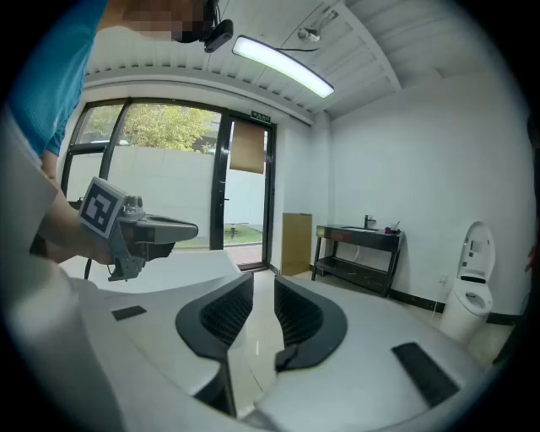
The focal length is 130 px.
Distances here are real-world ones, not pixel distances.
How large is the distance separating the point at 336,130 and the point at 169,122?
2679mm

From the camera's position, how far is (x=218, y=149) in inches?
67.49

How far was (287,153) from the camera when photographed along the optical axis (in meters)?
1.900

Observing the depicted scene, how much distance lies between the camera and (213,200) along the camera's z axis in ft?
5.608

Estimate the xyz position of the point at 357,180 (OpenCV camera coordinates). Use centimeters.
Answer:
(128.4, -46.6, 160.1)

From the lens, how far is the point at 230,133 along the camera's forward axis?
1.788 meters

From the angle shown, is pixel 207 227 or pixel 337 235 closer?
pixel 337 235

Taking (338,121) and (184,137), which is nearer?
(184,137)

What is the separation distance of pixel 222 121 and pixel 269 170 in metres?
1.109

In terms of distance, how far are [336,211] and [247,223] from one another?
1.432 metres

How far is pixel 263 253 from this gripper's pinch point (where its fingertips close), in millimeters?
2106

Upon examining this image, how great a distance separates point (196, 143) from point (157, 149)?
0.565 m

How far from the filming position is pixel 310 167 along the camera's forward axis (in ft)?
7.067

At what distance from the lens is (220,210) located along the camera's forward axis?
1.757 meters

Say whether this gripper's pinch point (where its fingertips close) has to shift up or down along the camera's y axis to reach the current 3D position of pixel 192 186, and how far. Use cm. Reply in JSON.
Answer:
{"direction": "up", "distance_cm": 41.9}

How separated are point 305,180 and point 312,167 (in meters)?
0.317

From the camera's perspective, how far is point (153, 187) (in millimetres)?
1358

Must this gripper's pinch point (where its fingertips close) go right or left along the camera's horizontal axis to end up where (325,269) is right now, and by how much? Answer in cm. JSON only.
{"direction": "right", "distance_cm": 75.7}

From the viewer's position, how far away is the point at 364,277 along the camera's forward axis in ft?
3.659

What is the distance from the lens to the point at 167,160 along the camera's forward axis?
4.654ft

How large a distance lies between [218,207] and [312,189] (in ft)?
5.134

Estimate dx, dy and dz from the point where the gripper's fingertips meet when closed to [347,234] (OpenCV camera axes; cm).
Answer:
(88.6, 19.9, 117.7)

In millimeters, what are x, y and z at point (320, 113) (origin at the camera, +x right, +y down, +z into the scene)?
(958, -1830, 1921)

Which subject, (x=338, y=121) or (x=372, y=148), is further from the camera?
(x=338, y=121)

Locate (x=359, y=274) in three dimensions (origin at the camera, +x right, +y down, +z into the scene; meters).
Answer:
(1.033, 0.710, 1.194)
